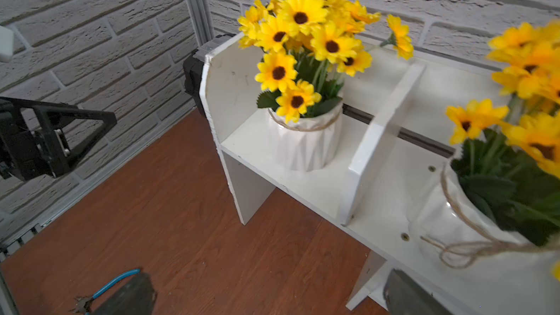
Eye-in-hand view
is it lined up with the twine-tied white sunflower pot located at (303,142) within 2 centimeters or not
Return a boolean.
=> false
